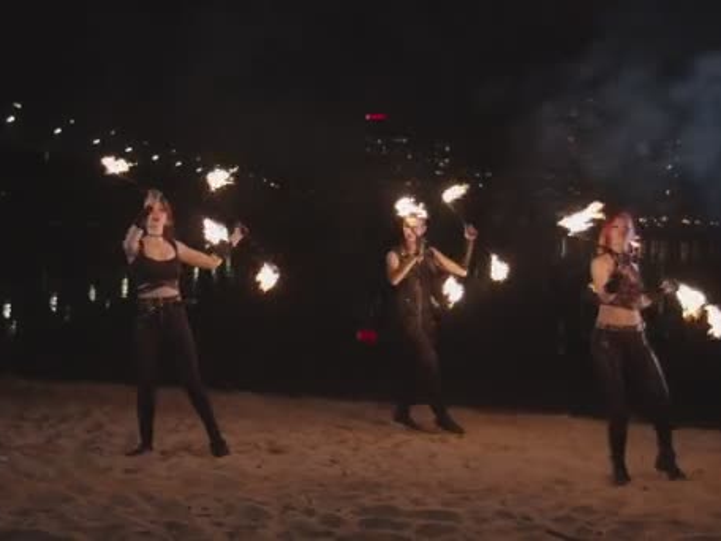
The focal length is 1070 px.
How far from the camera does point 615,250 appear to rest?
7.55 meters

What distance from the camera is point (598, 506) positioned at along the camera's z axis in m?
6.67

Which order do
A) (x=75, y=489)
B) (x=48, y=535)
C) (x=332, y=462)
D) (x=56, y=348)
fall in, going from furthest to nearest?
(x=56, y=348) → (x=332, y=462) → (x=75, y=489) → (x=48, y=535)

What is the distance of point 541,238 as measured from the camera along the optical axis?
189 ft

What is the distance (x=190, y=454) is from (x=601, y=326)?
10.2ft

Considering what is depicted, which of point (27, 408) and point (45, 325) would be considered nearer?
point (27, 408)

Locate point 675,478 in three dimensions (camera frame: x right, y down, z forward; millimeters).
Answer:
(2189, 1445, 7519)

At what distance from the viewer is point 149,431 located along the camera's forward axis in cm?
780

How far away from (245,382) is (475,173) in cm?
5641

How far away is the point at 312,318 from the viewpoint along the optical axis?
846 inches

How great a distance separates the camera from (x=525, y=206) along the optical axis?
67696 mm

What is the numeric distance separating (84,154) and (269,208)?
22.9 metres

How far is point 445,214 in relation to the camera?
46.4 metres

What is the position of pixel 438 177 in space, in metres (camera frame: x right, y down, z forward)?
(5.06, -5.99, 69.41)

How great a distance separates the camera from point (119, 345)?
16.9 metres

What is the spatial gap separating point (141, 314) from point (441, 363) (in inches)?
354

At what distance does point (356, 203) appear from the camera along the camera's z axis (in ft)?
188

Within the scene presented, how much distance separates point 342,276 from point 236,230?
23820mm

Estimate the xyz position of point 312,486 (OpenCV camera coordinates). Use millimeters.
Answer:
(-314, 1406, 6946)

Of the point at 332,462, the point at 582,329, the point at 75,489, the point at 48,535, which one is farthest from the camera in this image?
the point at 582,329

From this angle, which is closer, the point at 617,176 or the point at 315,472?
the point at 315,472

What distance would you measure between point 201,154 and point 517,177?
29.2 m

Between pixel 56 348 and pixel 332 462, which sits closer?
pixel 332 462
